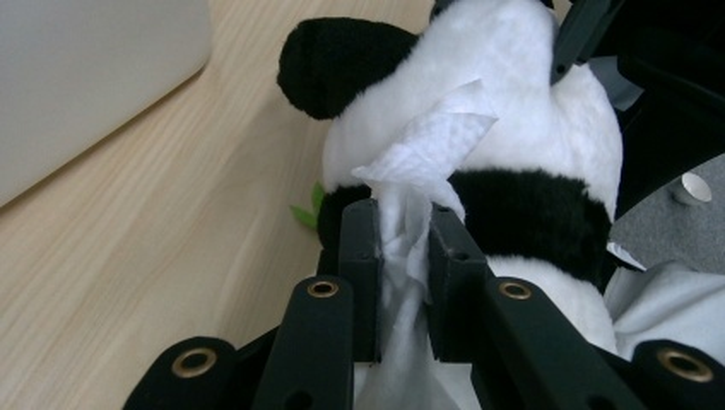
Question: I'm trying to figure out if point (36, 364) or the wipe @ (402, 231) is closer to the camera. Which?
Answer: the wipe @ (402, 231)

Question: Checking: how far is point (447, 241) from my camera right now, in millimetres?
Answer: 80mm

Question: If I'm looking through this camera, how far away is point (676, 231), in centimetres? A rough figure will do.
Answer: 121cm

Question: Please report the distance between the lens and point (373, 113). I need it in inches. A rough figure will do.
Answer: 5in

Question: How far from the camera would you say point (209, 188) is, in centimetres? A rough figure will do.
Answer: 22cm

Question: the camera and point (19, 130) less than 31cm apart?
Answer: yes

